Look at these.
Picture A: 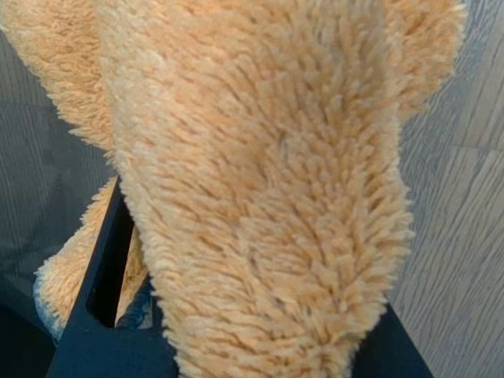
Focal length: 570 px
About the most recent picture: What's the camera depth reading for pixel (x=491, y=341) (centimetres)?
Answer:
~57.5 cm
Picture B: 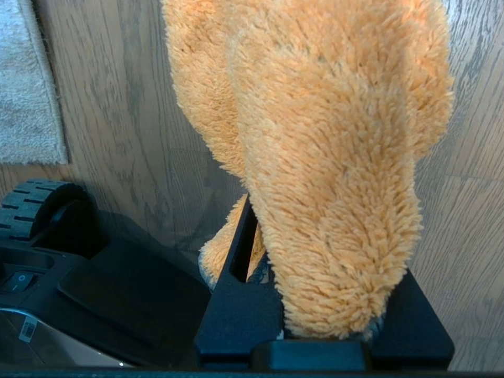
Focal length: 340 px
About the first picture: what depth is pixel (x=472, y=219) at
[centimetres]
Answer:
~49.7 cm
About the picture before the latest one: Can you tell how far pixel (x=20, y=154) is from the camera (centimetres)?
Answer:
~45.2 cm
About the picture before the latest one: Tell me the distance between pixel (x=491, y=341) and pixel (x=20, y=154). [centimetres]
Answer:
~46.4 cm
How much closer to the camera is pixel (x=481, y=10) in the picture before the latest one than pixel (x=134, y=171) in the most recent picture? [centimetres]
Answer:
8.5 cm
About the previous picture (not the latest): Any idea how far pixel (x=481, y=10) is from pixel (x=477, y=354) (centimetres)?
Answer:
~33.5 cm
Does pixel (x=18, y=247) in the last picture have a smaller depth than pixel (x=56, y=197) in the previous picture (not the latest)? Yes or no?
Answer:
yes
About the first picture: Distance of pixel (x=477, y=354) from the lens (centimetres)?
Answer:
~58.3 cm
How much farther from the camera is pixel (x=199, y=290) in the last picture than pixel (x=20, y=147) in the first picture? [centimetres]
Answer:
10.1 cm
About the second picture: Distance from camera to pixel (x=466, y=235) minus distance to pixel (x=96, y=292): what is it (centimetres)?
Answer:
~7.0 cm
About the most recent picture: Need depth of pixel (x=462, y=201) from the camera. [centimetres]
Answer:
~43.0 cm
